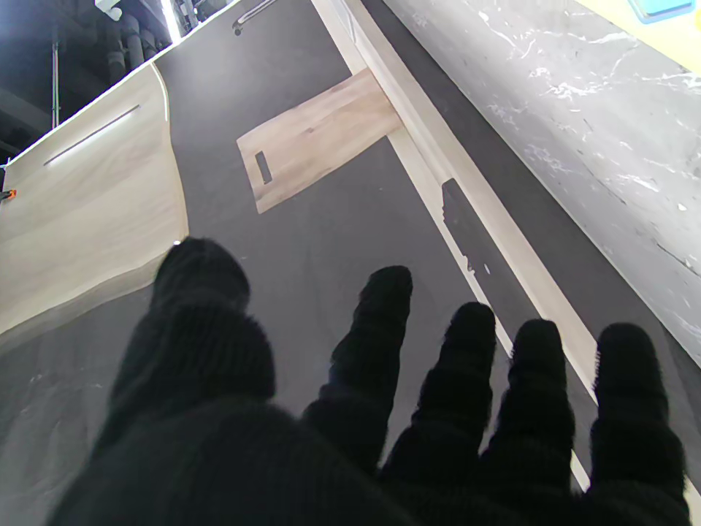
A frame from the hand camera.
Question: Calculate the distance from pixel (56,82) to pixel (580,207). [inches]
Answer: 126.3 inches

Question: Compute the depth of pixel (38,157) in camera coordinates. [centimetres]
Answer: 105.1 centimetres

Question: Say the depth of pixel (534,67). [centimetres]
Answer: 32.1 centimetres

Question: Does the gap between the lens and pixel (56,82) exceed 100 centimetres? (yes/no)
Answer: yes

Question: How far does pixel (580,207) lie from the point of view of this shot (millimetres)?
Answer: 386 millimetres

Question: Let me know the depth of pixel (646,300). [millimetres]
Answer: 362 millimetres

